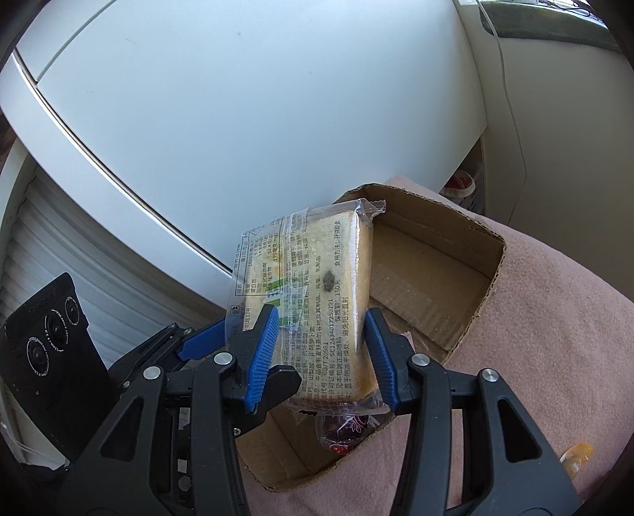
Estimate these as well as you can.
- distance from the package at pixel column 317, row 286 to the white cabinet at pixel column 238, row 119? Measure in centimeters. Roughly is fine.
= 17
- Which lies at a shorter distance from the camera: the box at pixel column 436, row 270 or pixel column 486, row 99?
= box at pixel column 436, row 270
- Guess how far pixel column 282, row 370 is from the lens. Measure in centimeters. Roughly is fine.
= 9
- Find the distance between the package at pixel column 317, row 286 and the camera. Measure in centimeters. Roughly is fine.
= 12
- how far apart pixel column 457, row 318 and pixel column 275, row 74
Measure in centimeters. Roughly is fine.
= 28
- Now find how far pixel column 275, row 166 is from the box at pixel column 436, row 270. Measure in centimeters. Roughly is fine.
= 19
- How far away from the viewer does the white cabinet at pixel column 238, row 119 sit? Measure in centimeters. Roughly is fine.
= 19
